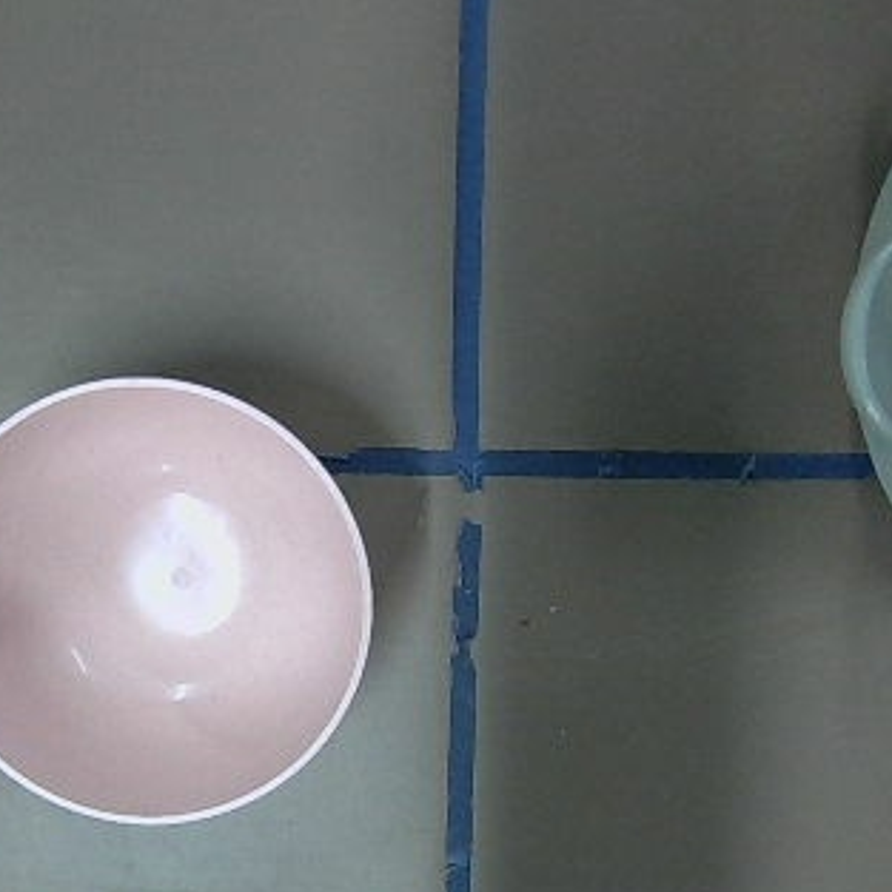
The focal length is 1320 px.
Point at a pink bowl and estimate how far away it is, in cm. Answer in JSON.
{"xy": [149, 597], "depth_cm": 49.5}
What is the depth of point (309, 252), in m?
0.48
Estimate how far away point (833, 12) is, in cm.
46.0
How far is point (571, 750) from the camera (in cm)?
50.7
